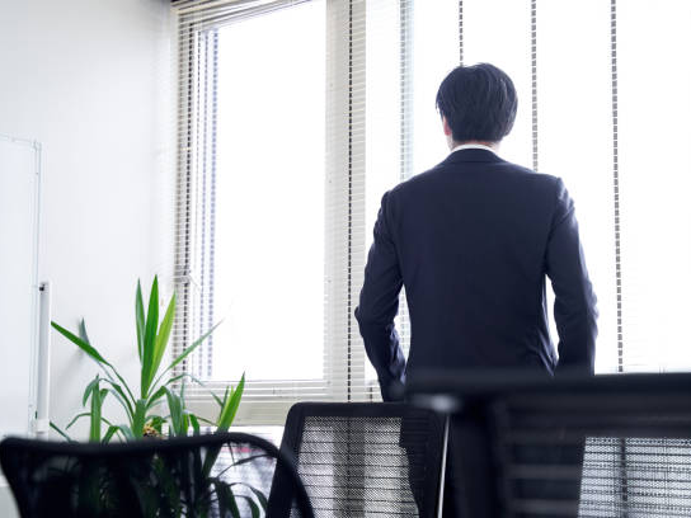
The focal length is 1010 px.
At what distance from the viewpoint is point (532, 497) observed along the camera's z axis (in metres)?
0.80

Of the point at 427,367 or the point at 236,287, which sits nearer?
the point at 427,367

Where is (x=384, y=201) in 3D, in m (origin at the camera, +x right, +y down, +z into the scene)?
(0.10, -0.15, 2.53)

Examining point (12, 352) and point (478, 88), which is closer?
point (478, 88)

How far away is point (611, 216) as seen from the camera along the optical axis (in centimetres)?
360

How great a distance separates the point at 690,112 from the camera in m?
3.46

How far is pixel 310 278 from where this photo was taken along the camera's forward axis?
4.44m

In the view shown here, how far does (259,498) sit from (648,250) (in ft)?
8.65

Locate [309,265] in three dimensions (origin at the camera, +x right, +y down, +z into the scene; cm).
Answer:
(-16, 3, 445)

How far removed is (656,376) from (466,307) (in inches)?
63.3

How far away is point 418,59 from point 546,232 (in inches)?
80.8

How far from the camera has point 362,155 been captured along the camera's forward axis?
4281 millimetres

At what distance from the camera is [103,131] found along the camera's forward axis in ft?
15.0

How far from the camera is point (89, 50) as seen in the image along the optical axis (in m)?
4.55

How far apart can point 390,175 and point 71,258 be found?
142 centimetres

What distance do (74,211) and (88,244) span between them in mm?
159

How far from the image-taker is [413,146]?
4.18m

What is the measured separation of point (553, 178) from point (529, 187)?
7cm

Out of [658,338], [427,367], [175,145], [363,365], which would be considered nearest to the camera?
[427,367]

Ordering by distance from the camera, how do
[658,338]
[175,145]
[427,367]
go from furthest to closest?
[175,145] → [658,338] → [427,367]

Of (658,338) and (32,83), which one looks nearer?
(658,338)

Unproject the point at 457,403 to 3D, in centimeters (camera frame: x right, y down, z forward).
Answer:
(9, 11, 77)

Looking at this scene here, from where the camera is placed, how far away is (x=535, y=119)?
379 cm
